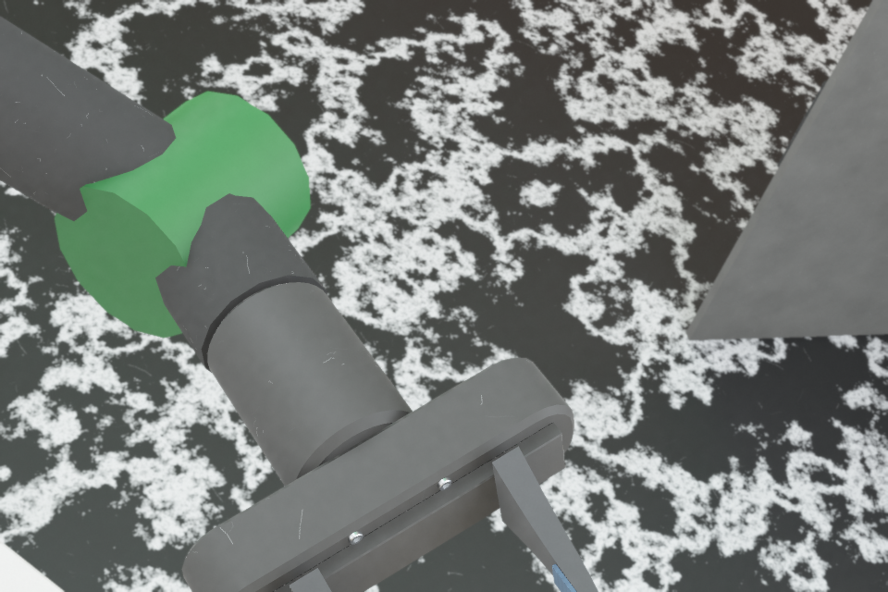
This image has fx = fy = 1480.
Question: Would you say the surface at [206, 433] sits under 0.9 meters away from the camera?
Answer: No

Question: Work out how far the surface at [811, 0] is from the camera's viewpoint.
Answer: 2.57 meters

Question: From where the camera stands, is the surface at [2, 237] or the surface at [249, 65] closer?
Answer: The surface at [2, 237]

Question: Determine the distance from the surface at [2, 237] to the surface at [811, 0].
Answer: 1.47 meters

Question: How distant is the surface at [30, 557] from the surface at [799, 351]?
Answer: 1.05 meters

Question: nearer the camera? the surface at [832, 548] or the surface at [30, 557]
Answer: The surface at [30, 557]

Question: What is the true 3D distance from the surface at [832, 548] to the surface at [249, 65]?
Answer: 1.04 meters

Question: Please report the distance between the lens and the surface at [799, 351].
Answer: 2.02 meters

